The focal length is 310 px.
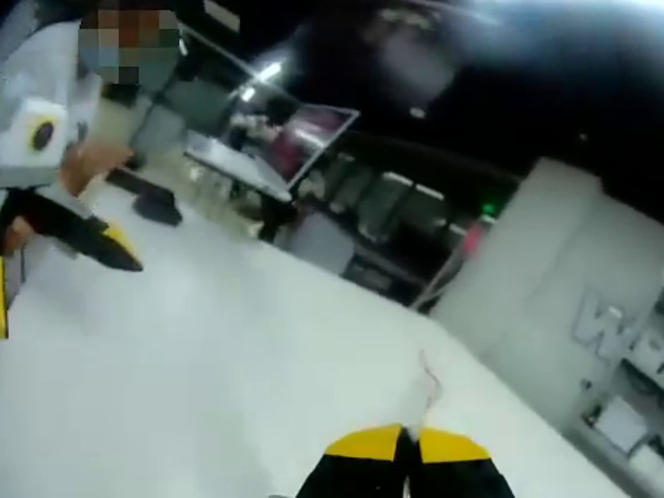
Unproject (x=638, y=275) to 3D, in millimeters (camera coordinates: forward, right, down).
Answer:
(1738, 2752, 155)

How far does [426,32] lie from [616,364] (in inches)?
86.11

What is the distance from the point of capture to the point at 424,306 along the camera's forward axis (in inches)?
119.64

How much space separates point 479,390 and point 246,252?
66.6 centimetres

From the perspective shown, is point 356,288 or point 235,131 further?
point 235,131

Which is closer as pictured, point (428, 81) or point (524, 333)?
point (428, 81)

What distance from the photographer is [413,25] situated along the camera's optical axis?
609 millimetres

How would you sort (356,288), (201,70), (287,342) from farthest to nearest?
(201,70) → (356,288) → (287,342)

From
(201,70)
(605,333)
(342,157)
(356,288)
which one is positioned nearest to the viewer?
(356,288)

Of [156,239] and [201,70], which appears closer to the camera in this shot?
[156,239]

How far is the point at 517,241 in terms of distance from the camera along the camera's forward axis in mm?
2603

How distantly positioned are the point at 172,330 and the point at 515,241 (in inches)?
119.69

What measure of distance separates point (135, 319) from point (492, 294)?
2.92 metres

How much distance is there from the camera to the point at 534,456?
424 millimetres

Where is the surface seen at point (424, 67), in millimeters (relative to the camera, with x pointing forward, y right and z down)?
(578, 181, -413)

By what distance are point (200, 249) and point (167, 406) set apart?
33.3 centimetres

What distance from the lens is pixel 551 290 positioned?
2345mm

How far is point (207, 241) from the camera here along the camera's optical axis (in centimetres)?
53.8

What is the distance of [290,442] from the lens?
22.9 cm

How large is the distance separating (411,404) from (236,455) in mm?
316

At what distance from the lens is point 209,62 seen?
3278 mm

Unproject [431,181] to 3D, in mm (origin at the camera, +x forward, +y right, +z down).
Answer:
(3877, 1296, -921)

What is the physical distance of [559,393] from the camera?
1.91m
